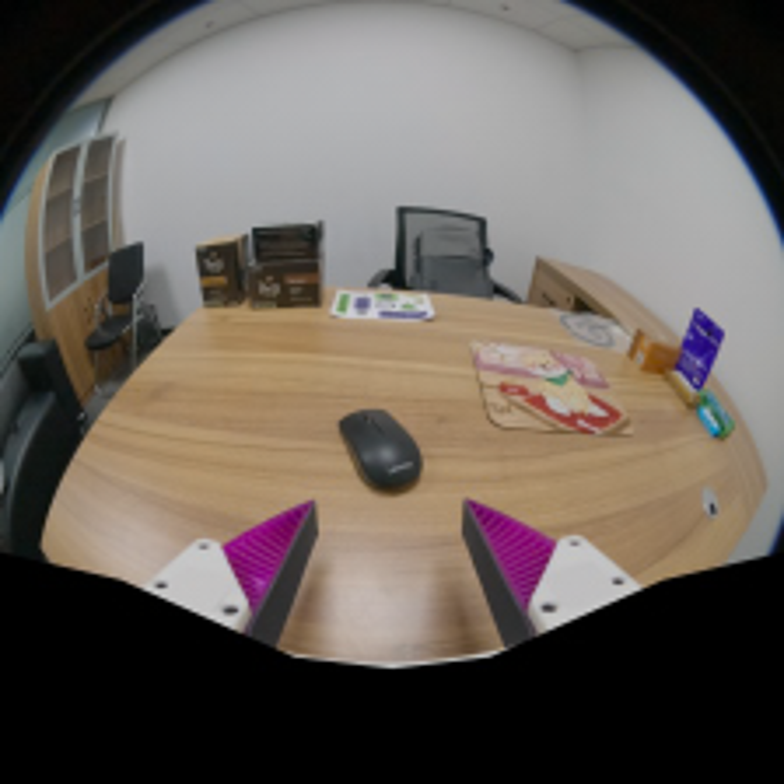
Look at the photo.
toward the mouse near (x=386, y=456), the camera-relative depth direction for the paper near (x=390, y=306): closer
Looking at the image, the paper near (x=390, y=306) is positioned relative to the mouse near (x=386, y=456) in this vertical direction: up.
